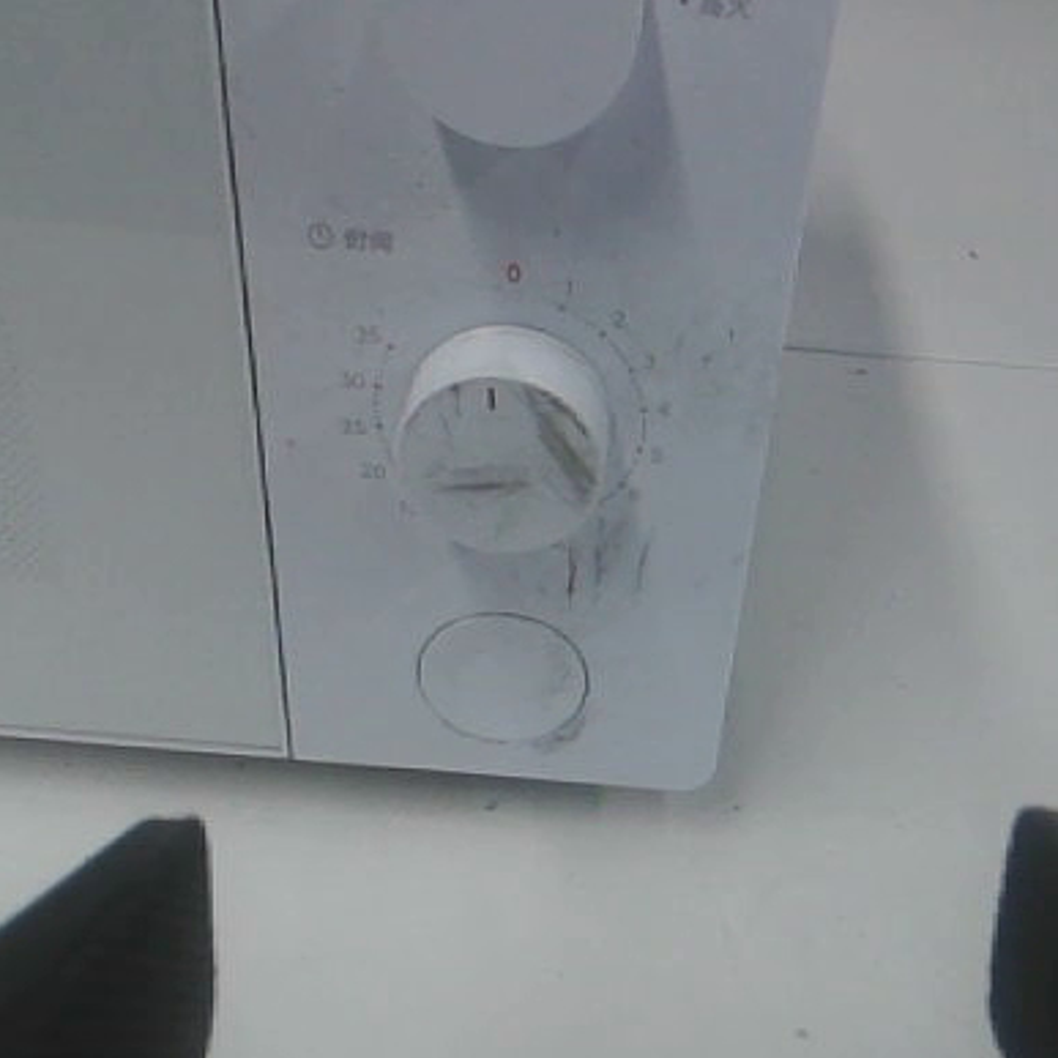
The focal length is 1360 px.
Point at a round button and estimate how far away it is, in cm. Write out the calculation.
Position in the image: (501, 676)
Edge pixels: (419, 677), (586, 677)
Size in the image = 586 - 419 = 167 px
Actual size ≈ 3.5 cm
Distance from the camera = focal length * actual size / size in the image = 1360 * 3.5 / 167 = 28.5 cm
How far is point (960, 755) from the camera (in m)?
0.341
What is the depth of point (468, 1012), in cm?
27.2
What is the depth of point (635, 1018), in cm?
27.3
